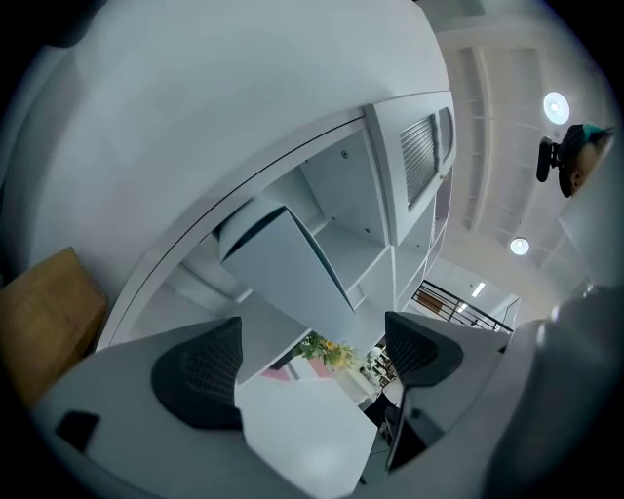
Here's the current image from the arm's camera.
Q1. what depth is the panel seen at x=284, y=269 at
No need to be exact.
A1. 11 cm

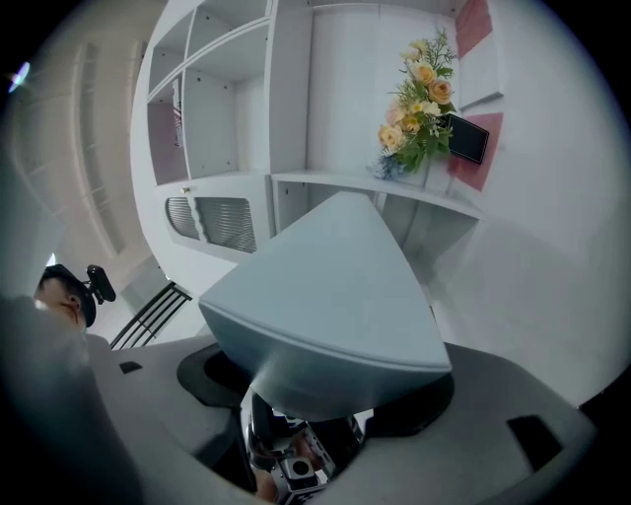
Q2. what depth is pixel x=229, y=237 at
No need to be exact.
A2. 48 cm

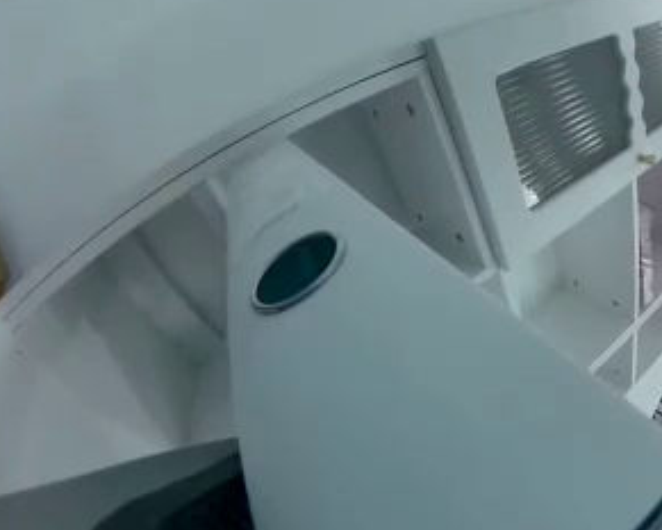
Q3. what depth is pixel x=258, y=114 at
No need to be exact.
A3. 32 cm

